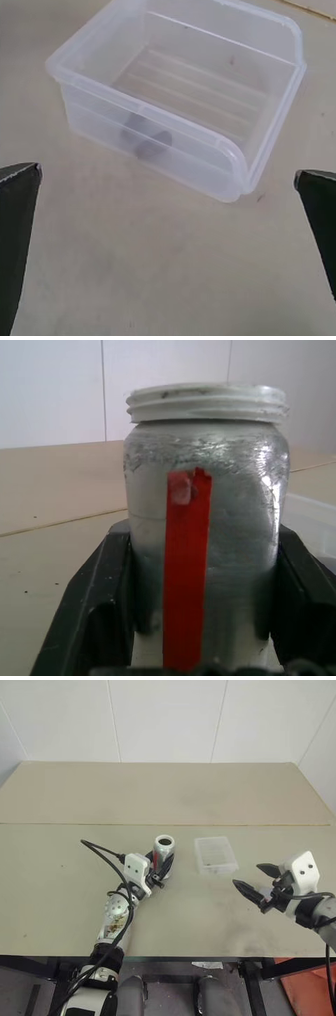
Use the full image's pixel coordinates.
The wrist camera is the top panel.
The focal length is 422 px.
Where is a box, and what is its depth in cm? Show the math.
Location: (148, 126)
Endpoints: (75, 33), (283, 122)
Apparent size = √((283 - 75)² + (122 - 33)²) = 226 px
Physical size ≈ 11.7 cm
Depth = focal length × physical size / apparent size = 422 × 11.7 / 226 = 21.8 cm
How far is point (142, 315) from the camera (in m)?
0.17
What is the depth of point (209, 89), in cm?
25.4
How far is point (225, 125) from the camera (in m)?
0.23
